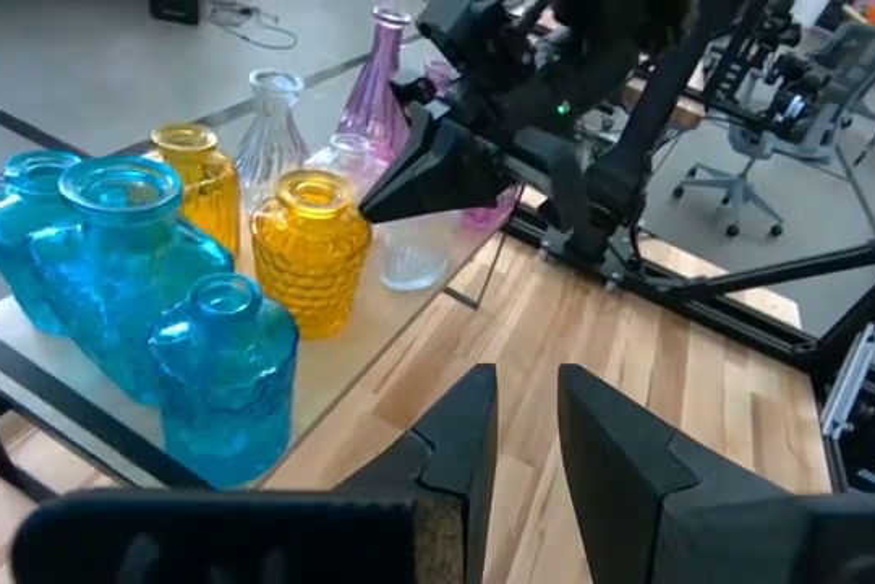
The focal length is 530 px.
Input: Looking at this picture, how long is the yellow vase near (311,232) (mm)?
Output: 108 mm
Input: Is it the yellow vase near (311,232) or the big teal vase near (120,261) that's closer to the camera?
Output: the big teal vase
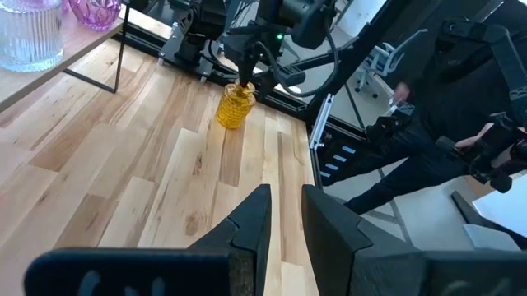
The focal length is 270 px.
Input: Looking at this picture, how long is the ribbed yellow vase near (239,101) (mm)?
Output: 96 mm
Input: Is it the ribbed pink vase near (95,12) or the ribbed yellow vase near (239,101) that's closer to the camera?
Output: the ribbed pink vase
